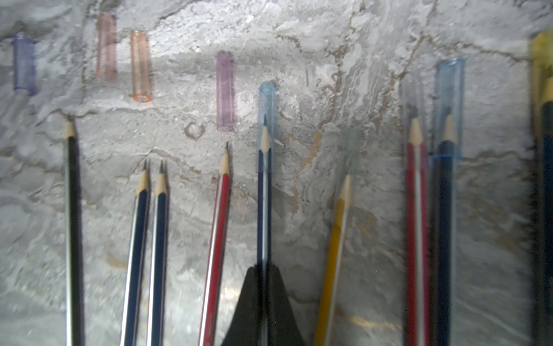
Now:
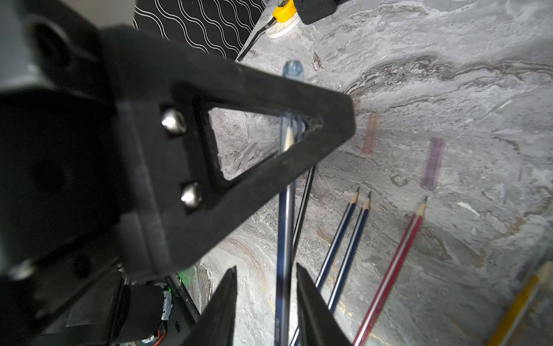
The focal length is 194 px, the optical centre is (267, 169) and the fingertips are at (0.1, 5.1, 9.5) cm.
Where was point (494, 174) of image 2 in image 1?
[285, 86]
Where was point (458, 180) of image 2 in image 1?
[255, 105]
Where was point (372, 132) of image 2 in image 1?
[144, 65]
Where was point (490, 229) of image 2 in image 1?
[295, 159]
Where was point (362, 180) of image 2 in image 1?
[150, 148]
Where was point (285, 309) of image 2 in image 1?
out of view
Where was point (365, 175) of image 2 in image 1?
[152, 138]
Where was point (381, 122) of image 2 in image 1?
[154, 46]
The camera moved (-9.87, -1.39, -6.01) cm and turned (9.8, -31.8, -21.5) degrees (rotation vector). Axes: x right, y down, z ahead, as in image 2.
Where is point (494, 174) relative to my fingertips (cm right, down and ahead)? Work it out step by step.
Same point in image 1: (285, 86)
Lens distortion: small
Without the rotation = (285, 86) rotated by (-9.8, 31.8, 21.5) degrees = (439, 143)
Parallax in x = 439 - 494 = -55 px
Pixels from centre = 439 - 267 = 172 px
Depth = (focal length × move right - pixels from centre × move ahead) / parallax = (194 × (-9.87) - 172 × (-6.01)) / (-55) = (-1914.78 - (-1033.72)) / (-55) = -881.06 / (-55) = 16.0 cm
Right of the camera = (x - centre x) × depth / focal length = (494 - 267) × 16.0 / 194 = 18.7 cm
Down from the camera = (y - centre y) × depth / focal length = (174 - 169) × 16.0 / 194 = 0.4 cm
Offset = (right, down, depth) - fingertips = (18.7, 0.4, 16.0) - (0.1, 5.1, 9.5) = (18.6, -4.7, 6.5) cm
Between the fingers? no
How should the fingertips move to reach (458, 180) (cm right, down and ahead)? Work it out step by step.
Same point in image 1: (255, 105)
Lens distortion: small
Without the rotation = (255, 105) rotated by (-9.8, 31.8, 21.5) degrees = (389, 155)
Parallax in x = 389 - 458 = -69 px
Pixels from centre = 389 - 267 = 122 px
Depth = (focal length × move right - pixels from centre × move ahead) / parallax = (194 × (-9.87) - 122 × (-6.01)) / (-69) = (-1914.78 - (-733.22)) / (-69) = -1181.56 / (-69) = 17.1 cm
Right of the camera = (x - centre x) × depth / focal length = (458 - 267) × 17.1 / 194 = 16.8 cm
Down from the camera = (y - centre y) × depth / focal length = (180 - 169) × 17.1 / 194 = 1.0 cm
Offset = (right, down, depth) - fingertips = (16.8, 1.0, 17.1) - (0.1, 5.1, 9.5) = (16.7, -4.1, 7.6) cm
Between the fingers? no
